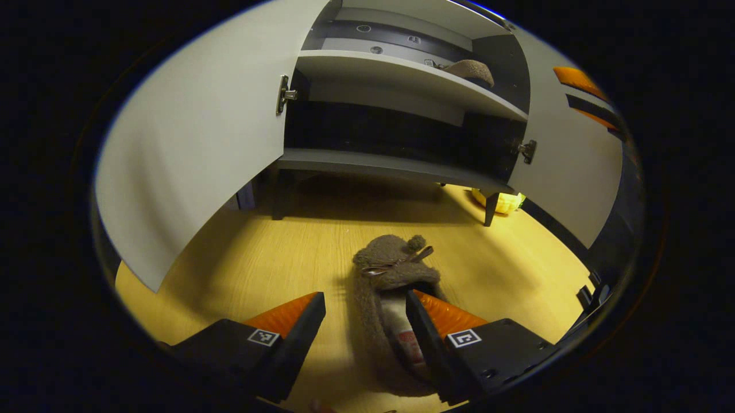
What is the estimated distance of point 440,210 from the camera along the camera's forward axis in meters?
0.44

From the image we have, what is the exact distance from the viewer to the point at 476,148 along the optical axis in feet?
1.43

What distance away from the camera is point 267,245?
0.25m

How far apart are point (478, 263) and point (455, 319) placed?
244mm

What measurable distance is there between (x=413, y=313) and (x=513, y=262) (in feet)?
1.07

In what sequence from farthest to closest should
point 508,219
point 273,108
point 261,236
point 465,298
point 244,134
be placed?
point 508,219, point 261,236, point 465,298, point 273,108, point 244,134

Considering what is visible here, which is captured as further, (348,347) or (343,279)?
(343,279)

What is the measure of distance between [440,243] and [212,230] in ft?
1.40

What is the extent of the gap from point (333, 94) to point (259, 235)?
1.513ft

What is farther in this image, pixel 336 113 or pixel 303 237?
pixel 336 113

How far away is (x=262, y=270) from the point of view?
0.21 metres

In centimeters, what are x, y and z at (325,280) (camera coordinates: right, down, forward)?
(-5.2, 10.6, 21.7)

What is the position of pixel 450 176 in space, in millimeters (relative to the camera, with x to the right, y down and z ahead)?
(151, -64, 299)

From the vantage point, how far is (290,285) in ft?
0.65

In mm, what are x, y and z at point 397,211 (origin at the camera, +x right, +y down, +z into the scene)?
(70, 8, 400)

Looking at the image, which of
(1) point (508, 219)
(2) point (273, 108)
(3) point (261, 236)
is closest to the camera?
(2) point (273, 108)

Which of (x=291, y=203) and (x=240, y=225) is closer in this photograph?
(x=240, y=225)

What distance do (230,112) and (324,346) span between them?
253 millimetres

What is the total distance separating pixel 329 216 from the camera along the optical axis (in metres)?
0.35

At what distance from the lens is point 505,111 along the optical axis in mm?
257

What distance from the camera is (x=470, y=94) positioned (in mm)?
250

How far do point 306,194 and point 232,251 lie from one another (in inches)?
9.13

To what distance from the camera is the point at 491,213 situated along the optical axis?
376 mm
